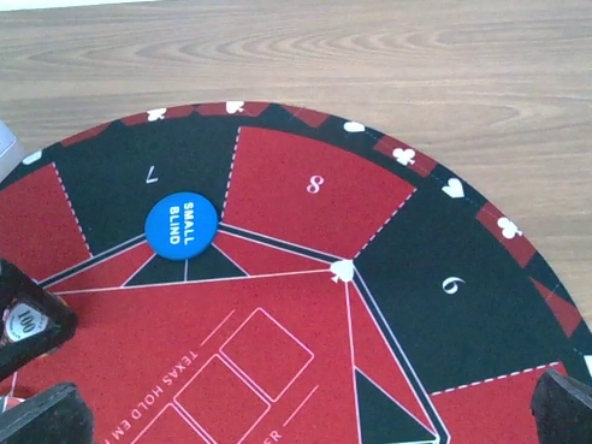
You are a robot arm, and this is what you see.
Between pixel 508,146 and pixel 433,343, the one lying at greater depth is pixel 508,146.
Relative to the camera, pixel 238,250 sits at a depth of 30.5 cm.
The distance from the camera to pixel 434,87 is 35.3 cm.
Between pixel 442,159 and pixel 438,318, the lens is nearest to pixel 438,318.
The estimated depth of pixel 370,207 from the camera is 31.0 cm.
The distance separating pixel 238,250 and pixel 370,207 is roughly 9.0 cm.
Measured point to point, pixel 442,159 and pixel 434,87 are 6.4 cm apart.
